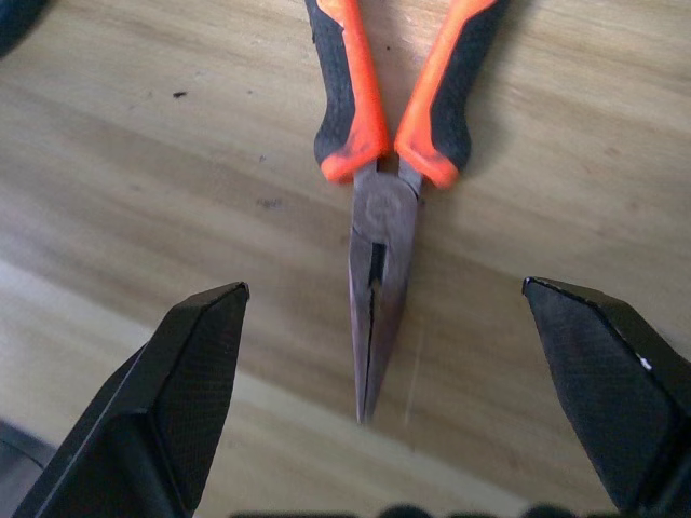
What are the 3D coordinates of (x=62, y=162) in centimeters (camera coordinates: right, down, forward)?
(-9.3, -3.3, 13.9)

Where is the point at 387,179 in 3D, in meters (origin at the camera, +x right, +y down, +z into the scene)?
(0.012, -0.021, 0.109)

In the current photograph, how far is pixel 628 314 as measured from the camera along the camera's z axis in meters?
0.075

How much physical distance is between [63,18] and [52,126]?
0.114 feet

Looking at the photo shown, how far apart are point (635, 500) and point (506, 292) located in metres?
0.056

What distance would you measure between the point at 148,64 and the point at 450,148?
9.7 cm

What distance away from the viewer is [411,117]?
0.104 meters

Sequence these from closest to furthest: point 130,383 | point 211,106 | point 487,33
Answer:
point 130,383 < point 487,33 < point 211,106

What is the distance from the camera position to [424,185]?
0.379 ft

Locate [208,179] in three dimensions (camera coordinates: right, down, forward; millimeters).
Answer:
(-41, -25, 129)

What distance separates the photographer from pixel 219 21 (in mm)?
126

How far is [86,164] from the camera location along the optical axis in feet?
0.450

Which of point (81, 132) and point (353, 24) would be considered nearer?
point (353, 24)

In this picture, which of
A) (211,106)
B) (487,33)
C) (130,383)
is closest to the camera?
(130,383)

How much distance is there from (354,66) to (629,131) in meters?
0.072

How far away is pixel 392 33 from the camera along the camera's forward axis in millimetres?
116

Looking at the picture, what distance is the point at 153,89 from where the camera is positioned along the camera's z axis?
13.0 centimetres

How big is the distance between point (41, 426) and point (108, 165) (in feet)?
0.316

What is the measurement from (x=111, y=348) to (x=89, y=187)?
0.054 metres

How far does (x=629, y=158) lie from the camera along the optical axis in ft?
0.350

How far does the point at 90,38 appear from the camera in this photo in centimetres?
13.3

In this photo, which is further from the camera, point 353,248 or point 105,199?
point 105,199
